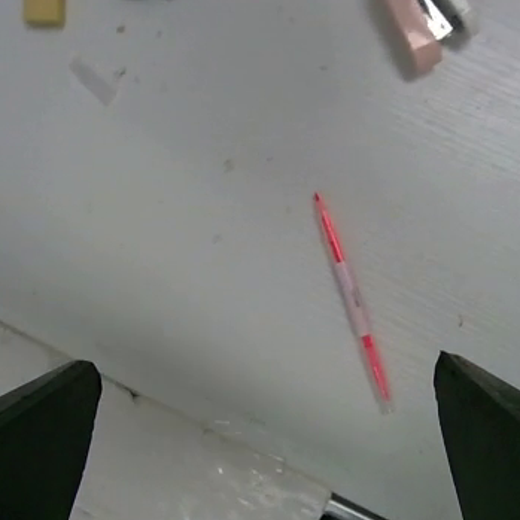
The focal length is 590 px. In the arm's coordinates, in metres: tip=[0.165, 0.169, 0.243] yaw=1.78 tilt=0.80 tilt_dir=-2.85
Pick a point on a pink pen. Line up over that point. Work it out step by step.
Pink pen: pixel (347, 282)
Where the gripper would land: (307, 296)
Error right in the image ≈ 0.025 m
Error up in the image ≈ 0.009 m
Image right, in the arm's axes = (cos(yaw), sin(yaw)) = (cos(1.78), sin(1.78)) = (-0.208, 0.978)
Image up, in the arm's axes = (-sin(yaw), cos(yaw)) = (-0.978, -0.208)
Move = error right × image right + error up × image up = 0.025 × (-0.208, 0.978) + 0.009 × (-0.978, -0.208) = (-0.014, 0.023) m
New position = tip + move = (0.165, 0.169) + (-0.014, 0.023) = (0.151, 0.192) m
Length of the move = √((-0.014)² + 0.023²) = 0.027 m
Lined up before moving (within 0.02 m)? 0.027 ≥ 0.02, so no
